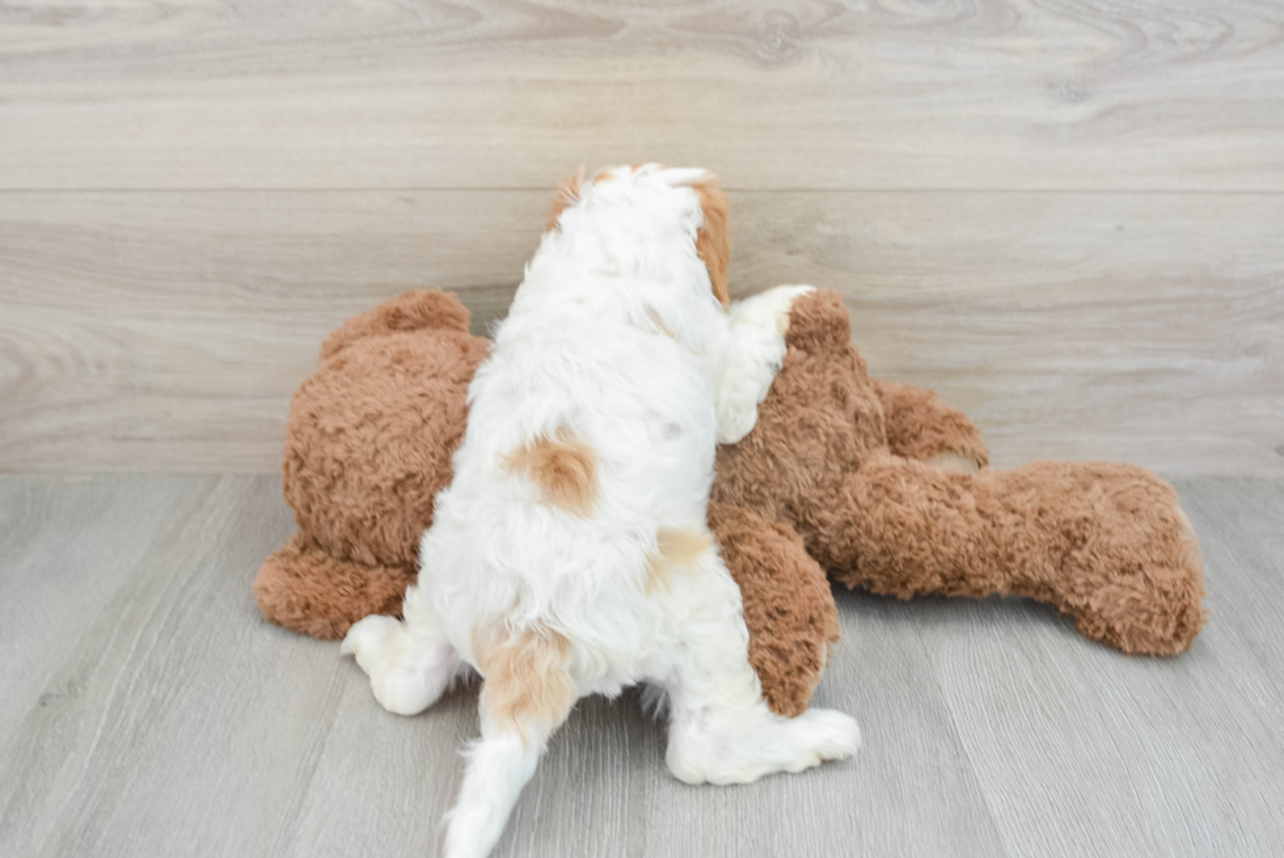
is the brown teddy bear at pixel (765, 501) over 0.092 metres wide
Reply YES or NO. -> YES.
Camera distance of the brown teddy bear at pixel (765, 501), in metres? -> 0.688
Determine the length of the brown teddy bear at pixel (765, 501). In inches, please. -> 19.7
